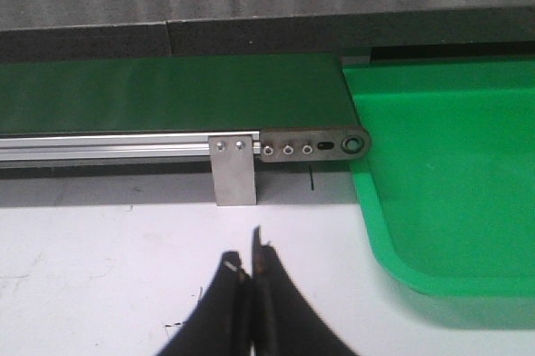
In this picture, the green tray at 445,178 is left of the gripper or right? Use a full sentence.
In the photo, the green tray at 445,178 is found to the right of the gripper.
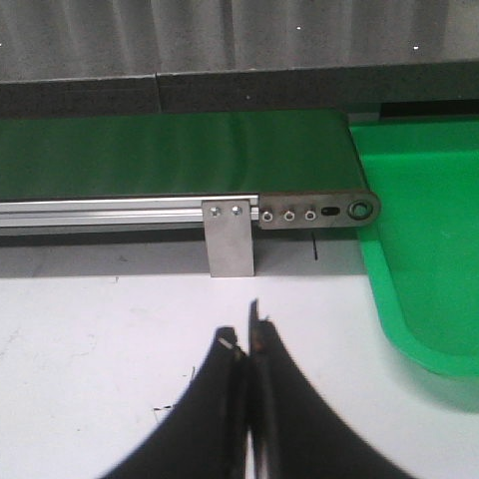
In this picture, the bright green tray at 461,248 is left of the gripper or right? Use a full sentence.
In the photo, the bright green tray at 461,248 is found to the right of the gripper.
